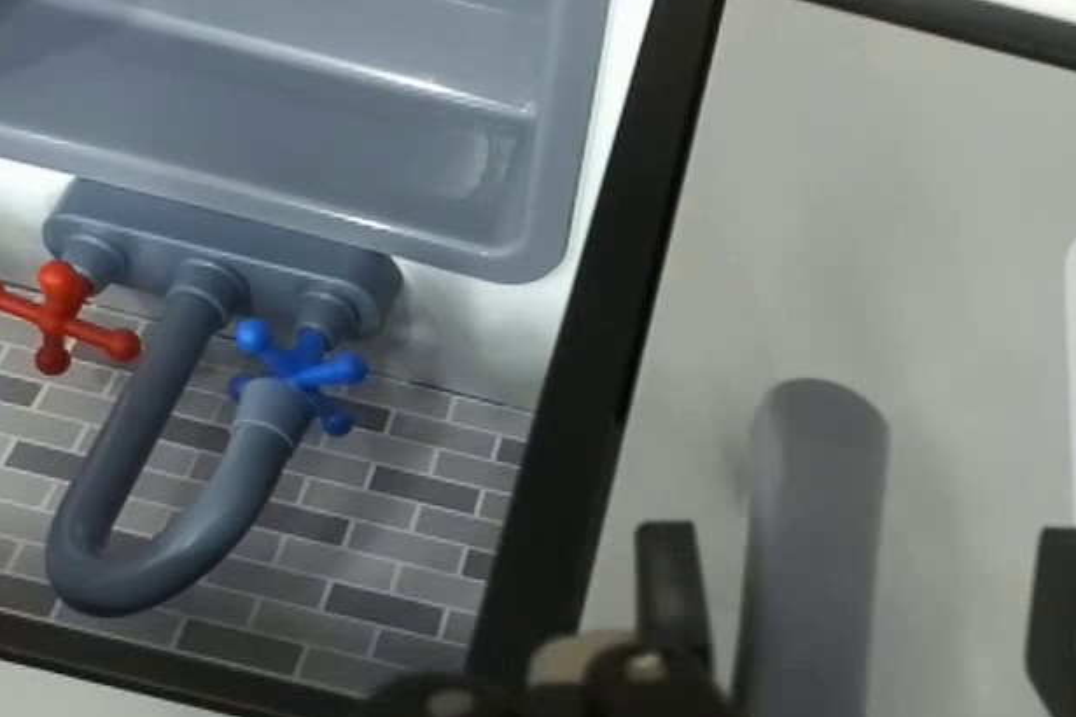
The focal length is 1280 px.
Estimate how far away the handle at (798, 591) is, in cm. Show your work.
Physical size ~ 1.6 cm
Endpoints: (742, 586), (873, 598)
Size in the image = sqrt((873 - 742)**2 + (598 - 586)**2) = 132 px
Distance = focal length * physical size / size in the image = 1280 * 1.6 / 132 = 15.5 cm
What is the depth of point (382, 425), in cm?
51.9
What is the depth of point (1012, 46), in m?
0.28
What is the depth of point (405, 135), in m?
0.49
